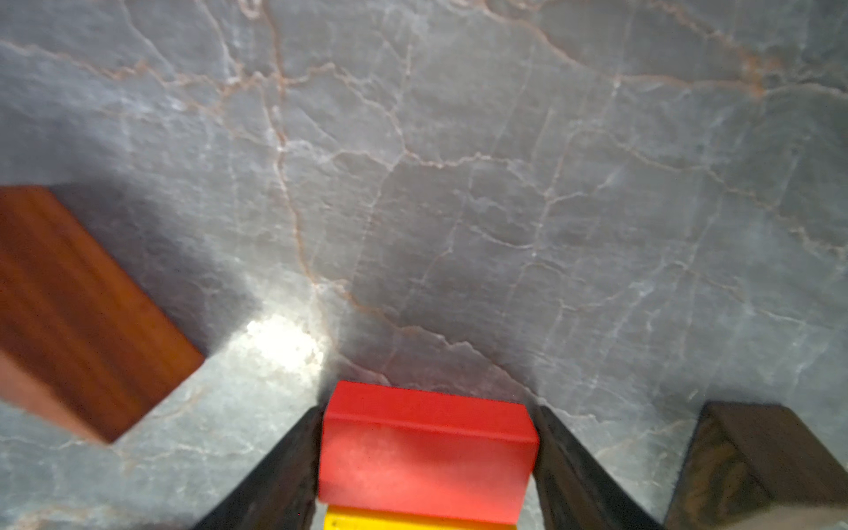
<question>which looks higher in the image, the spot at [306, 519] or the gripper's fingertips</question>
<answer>The gripper's fingertips.</answer>
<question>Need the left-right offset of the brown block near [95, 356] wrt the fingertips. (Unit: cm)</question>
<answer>Left 7.5 cm.</answer>
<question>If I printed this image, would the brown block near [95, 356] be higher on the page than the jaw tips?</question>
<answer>Yes.</answer>
